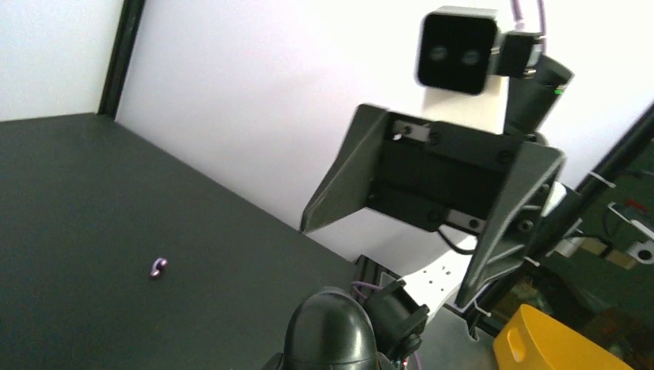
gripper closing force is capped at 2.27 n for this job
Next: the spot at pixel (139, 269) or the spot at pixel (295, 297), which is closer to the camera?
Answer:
spot at pixel (139, 269)
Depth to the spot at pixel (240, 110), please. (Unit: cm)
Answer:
77.7
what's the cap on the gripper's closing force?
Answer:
2.27 n
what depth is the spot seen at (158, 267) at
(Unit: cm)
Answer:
49.1
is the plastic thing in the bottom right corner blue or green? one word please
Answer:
yellow
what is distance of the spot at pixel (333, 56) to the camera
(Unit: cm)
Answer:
69.6
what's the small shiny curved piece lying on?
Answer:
on the dark flat surface
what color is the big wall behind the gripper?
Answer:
the wall is white.
